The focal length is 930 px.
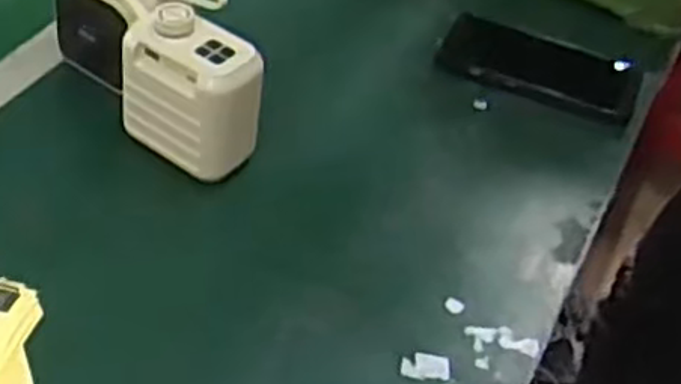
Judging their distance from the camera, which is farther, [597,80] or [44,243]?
[597,80]

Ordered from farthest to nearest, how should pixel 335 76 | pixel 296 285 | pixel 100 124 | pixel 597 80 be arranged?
pixel 597 80 → pixel 335 76 → pixel 100 124 → pixel 296 285

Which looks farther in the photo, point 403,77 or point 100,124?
point 403,77

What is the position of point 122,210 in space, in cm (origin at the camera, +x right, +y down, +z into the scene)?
(-14.3, 1.2, 60.4)

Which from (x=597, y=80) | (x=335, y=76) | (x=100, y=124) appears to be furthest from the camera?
(x=597, y=80)

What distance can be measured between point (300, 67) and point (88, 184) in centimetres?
19.5

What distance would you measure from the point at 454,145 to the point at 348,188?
0.094 meters

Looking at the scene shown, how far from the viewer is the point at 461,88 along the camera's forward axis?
728 mm

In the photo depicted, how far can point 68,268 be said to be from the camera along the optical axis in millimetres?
562

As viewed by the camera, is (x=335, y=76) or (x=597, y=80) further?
(x=597, y=80)

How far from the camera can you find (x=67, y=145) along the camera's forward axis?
635mm

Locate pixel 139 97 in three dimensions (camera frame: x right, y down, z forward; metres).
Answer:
(-0.131, -0.062, 0.599)

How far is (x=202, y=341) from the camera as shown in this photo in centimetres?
53.1

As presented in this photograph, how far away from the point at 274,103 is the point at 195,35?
0.121 meters

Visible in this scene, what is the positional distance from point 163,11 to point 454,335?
0.868ft

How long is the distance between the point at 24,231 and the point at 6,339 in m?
0.101

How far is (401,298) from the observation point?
0.578 meters

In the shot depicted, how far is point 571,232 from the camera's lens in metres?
0.629

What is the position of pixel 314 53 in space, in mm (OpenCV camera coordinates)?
(-21, -109, 731)

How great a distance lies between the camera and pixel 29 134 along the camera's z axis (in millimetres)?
634

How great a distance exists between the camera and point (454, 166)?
2.203ft

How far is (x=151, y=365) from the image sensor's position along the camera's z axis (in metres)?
0.515

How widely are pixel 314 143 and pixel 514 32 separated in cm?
27.5
